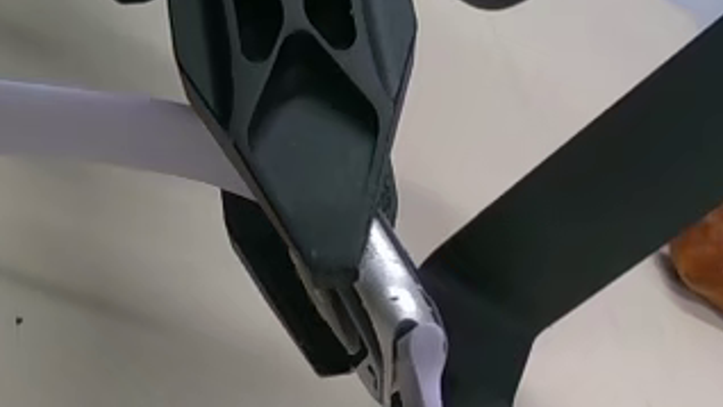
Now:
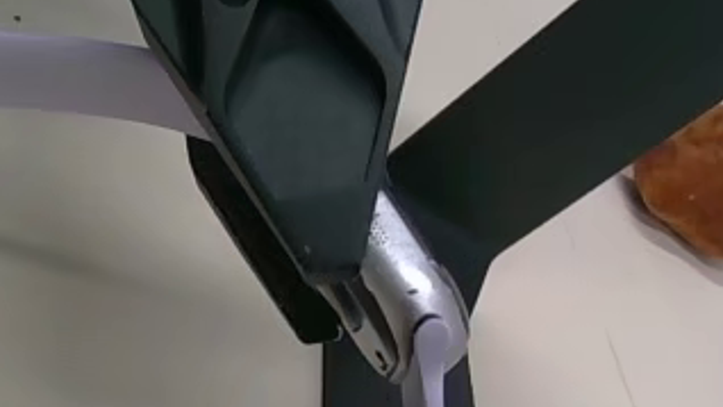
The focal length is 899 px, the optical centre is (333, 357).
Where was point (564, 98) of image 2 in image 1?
[596, 197]
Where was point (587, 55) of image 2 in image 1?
[614, 161]
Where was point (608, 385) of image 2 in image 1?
out of view
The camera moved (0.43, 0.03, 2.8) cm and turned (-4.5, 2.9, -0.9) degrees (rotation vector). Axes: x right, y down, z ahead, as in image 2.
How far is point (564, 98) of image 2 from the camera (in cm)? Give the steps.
Same point in image 1: (596, 197)
Lens distortion: small
With the camera's turn undone = (596, 197) rotated by (4.5, -2.9, 0.9) degrees = (554, 130)
Shift in y = 130 − 98 = 32 px
Pixels from centre = 130 − 357 = -227 px
Depth = (focal length × move down − pixels from centre × move ahead) / shift = (899 × 0.03 − (-227) × 2.8) / 32 = (26.97 − (-635.6)) / 32 = 662.57 / 32 = 20.7 cm
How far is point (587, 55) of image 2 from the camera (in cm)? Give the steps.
Same point in image 1: (614, 161)
Lens distortion: small
With the camera's turn undone = (614, 161) rotated by (4.5, -2.9, 0.9) degrees = (573, 93)
Shift in y = 93 − 55 = 38 px
Pixels from centre = 93 − 357 = -264 px
Depth = (focal length × move down − pixels from centre × move ahead) / shift = (899 × 0.03 − (-264) × 2.8) / 38 = (26.97 − (-739.2)) / 38 = 766.17 / 38 = 20.2 cm
